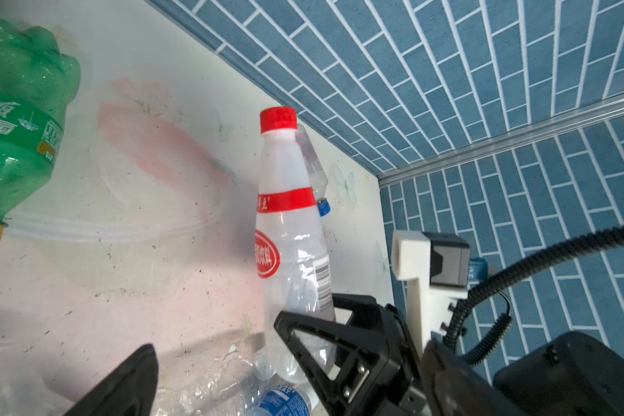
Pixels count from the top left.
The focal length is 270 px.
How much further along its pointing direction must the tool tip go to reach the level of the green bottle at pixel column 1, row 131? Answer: 11.8 centimeters.
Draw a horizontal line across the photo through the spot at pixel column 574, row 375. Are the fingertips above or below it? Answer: Above.
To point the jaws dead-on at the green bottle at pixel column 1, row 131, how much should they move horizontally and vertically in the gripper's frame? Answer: Left: 18.6 centimeters, then up: 4.6 centimeters.
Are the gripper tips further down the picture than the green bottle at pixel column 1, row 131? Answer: Yes.
